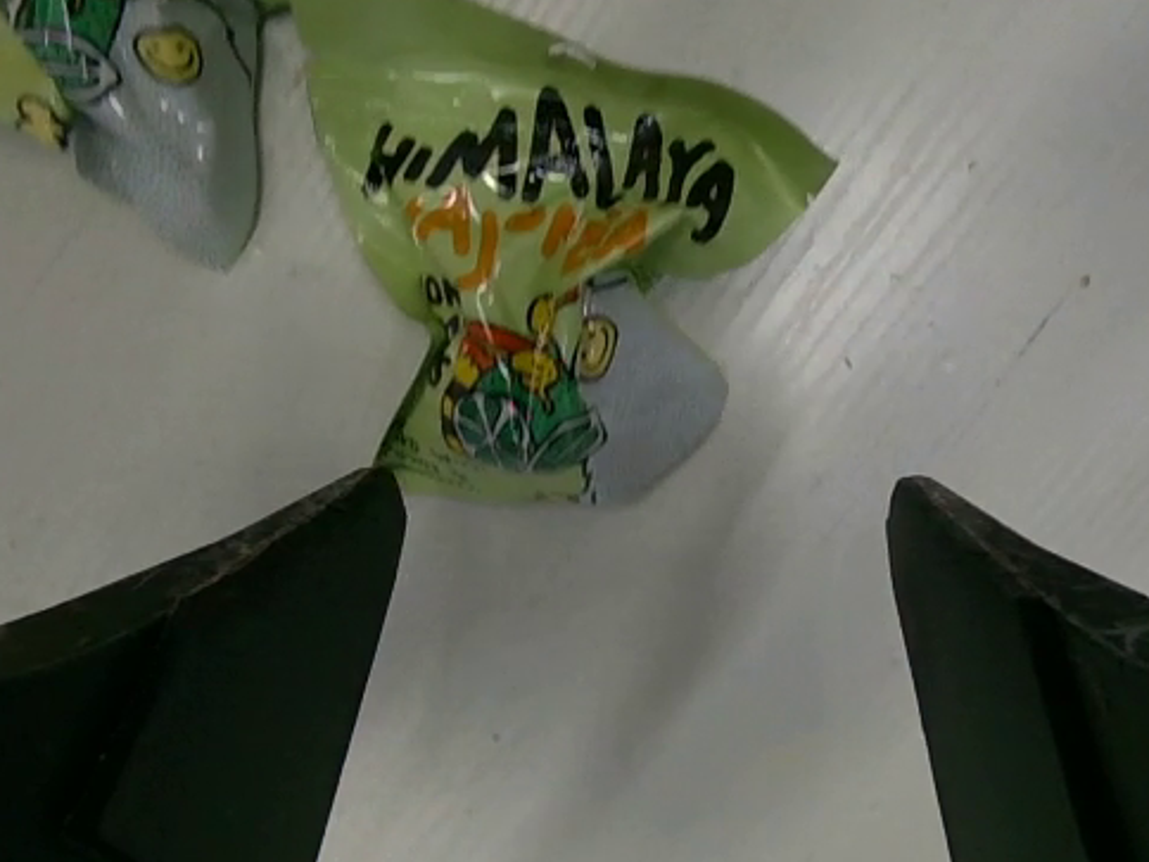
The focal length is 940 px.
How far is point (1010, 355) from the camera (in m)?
0.192
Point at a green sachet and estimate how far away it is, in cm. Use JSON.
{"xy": [525, 179], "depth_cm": 15.1}
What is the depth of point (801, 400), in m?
0.187
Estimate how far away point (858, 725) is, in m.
0.206
